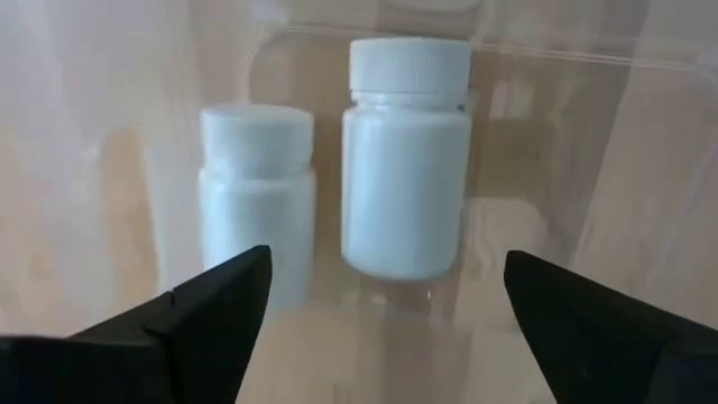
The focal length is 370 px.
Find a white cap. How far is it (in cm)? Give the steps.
Position in the image: (399, 65)
Opposite edges: (350, 63), (468, 67)
Span in pixels = √((468 − 350)² + (67 − 63)²) = 118 px
Physical span ≈ 3.3 cm
Distance from the camera = focal length × physical span / span in pixels = 370 × 3.3 / 118 = 10.3 cm
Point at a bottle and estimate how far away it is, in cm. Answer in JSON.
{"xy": [407, 122], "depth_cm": 9.8}
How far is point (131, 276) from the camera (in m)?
0.186
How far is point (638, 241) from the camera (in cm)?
14.5
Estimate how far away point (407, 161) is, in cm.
10.1
